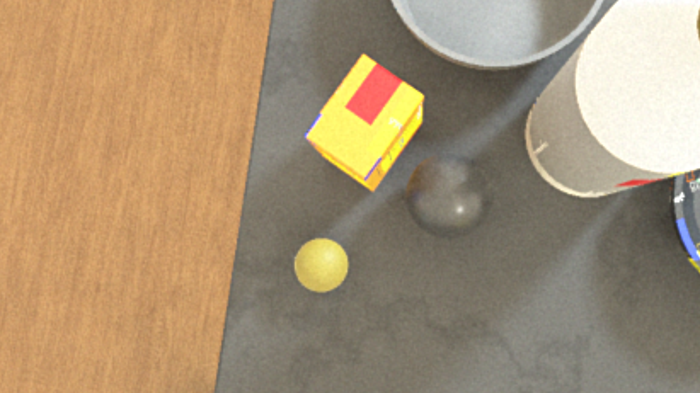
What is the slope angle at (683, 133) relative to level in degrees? 64 degrees
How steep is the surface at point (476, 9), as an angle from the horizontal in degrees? 0 degrees
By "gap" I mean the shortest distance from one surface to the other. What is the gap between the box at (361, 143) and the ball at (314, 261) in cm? 3 centimeters
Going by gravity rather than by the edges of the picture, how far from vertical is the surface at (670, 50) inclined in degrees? 26 degrees
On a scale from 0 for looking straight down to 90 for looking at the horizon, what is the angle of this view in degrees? 6 degrees
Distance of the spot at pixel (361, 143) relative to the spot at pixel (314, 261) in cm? 7 centimeters
